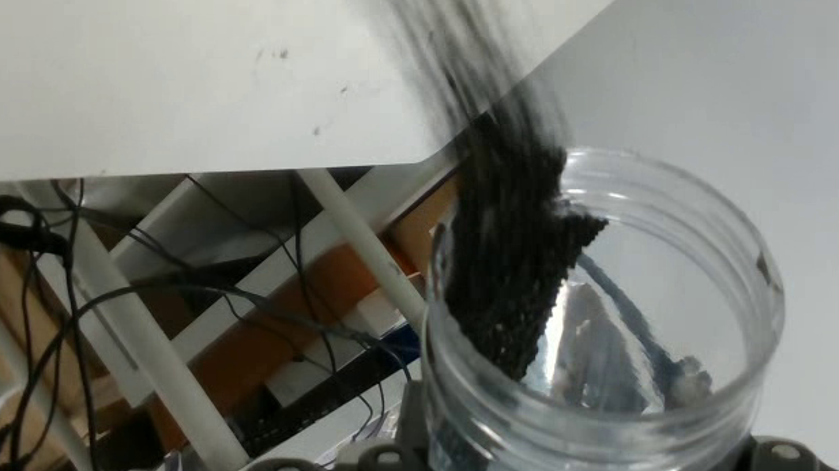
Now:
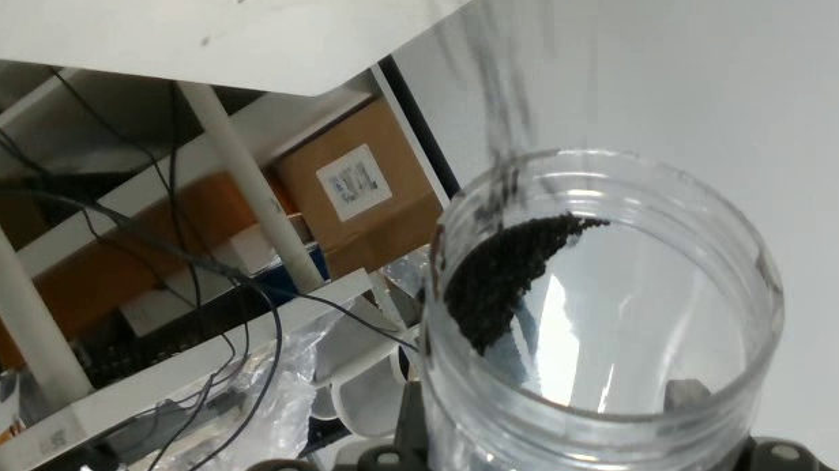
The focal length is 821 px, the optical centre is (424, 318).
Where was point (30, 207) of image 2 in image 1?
[178, 299]
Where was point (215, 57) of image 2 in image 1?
[325, 144]
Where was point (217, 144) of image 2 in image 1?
[336, 219]
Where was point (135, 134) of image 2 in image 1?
[262, 220]
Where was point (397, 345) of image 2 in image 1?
hidden
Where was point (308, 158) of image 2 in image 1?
[420, 220]
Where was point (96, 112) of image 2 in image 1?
[226, 205]
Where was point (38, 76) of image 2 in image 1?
[171, 182]
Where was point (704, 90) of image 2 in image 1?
[809, 95]
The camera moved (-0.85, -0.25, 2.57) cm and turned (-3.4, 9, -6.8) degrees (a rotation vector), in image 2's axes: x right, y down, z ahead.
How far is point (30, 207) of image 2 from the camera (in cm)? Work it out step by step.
Same point in image 1: (178, 299)
Lens distortion: small
Corrected for the turn = (178, 299) rotated by (3.4, -9, 6.8) degrees = (35, 208)
Disparity in x = 35 − 30 = 5 px, too small to triangulate
Depth ≈ 142.0 cm
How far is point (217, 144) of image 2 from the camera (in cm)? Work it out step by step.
Same point in image 1: (336, 219)
Lens distortion: small
Corrected for the turn = (336, 219) rotated by (3.4, -9, 6.8) degrees = (217, 148)
Disparity in y = 148 − 144 = 4 px, too small to triangulate
Depth ≈ 116.3 cm
